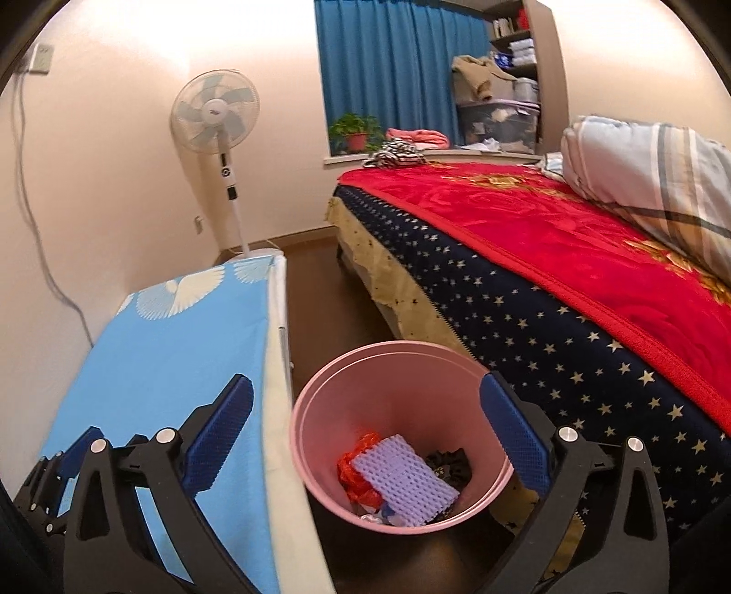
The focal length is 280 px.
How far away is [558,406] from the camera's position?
8.00 inches

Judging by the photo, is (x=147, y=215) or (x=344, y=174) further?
(x=344, y=174)

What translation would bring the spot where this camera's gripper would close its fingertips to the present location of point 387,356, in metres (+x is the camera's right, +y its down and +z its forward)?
(0.029, 0.040, 0.248)

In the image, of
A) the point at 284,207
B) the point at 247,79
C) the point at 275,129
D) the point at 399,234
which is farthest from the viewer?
the point at 284,207

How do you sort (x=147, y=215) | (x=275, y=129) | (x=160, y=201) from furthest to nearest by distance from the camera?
(x=275, y=129) > (x=160, y=201) > (x=147, y=215)

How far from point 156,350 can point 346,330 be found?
68.6 centimetres

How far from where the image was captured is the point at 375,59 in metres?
1.713

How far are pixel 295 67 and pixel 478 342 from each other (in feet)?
5.631

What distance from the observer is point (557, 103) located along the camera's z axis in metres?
1.568

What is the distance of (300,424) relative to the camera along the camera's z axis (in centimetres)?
28.4

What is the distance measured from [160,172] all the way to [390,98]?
1.902 metres

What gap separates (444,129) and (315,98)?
53.62 inches

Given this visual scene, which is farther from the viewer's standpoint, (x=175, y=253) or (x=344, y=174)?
(x=344, y=174)

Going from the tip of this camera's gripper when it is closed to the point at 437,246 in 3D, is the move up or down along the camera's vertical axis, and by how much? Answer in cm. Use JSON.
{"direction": "up", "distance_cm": 11.4}

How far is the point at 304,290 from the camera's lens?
4.153 ft

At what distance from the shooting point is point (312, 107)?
1.331 metres

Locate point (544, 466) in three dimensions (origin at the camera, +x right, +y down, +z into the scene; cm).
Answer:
(4.9, 4.6, 5.5)

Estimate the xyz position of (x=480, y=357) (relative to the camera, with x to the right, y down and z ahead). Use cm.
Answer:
(14.6, 7.3, 33.1)

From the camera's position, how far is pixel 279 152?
140.8 centimetres

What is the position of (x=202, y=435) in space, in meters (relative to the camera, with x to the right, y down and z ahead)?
(-0.048, 0.040, 0.066)

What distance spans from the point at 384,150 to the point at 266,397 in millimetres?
979

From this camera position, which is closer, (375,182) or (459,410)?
(459,410)

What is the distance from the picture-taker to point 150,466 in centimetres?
4.6

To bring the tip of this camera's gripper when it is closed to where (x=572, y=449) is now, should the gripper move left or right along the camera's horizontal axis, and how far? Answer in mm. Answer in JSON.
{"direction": "right", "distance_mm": 56}

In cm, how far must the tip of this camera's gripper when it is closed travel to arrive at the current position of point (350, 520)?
15.8

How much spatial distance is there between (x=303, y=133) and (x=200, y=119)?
63.2 cm

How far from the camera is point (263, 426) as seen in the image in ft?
0.839
